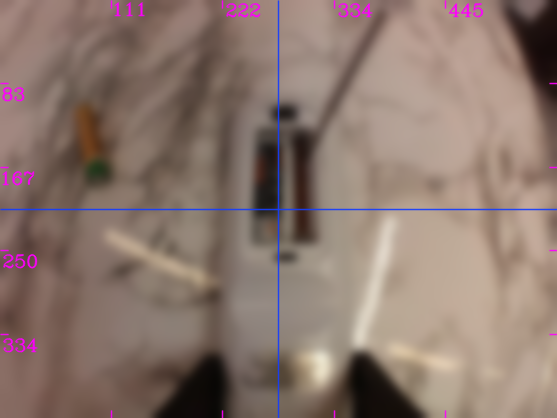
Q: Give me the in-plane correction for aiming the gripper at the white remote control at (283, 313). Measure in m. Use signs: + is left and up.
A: 0.001, 0.026
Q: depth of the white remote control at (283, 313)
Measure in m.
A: 0.083
